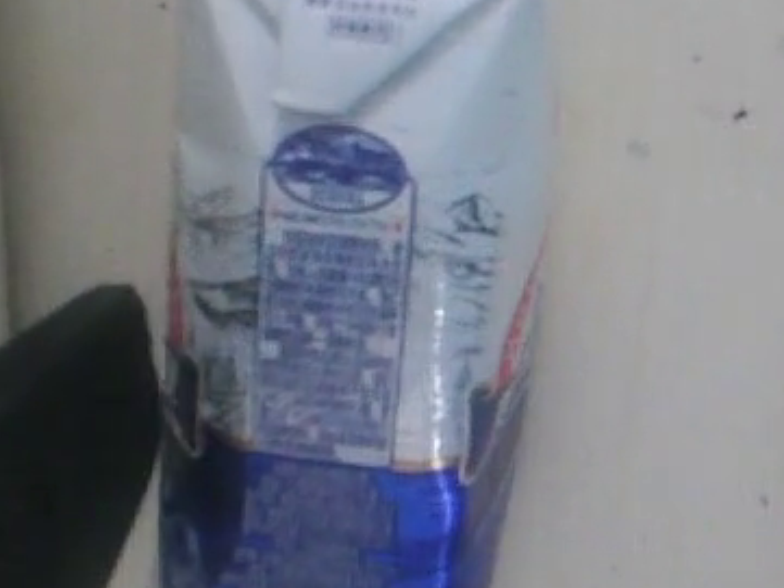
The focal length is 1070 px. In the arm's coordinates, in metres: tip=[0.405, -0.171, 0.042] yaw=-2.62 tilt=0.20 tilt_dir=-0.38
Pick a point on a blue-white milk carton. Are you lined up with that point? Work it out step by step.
Blue-white milk carton: at (357, 337)
Going straight down, the gripper lands at: (564, 267)
Error right in the image ~ -0.021 m
Error up in the image ~ 0.008 m, after correcting for the viewing angle (in raw pixels, the point is below the landing spot)
Image right, in the arm's axes = (cos(yaw), sin(yaw)) = (cos(-2.62), sin(-2.62)) = (-0.867, -0.498)
Image up, in the arm's axes = (-sin(yaw), cos(yaw)) = (0.498, -0.867)
Move = error right * image right + error up * image up = -0.021 * (-0.867, -0.498) + 0.008 * (0.498, -0.867) = (0.022, 0.004) m
Goal = tip + move = (0.405, -0.171) + (0.022, 0.004) = (0.427, -0.167) m
Distance to move = sqrt(0.022**2 + 0.004**2) = 0.022 m
Lined up (within 0.02 m)? 0.022 >= 0.02, so no
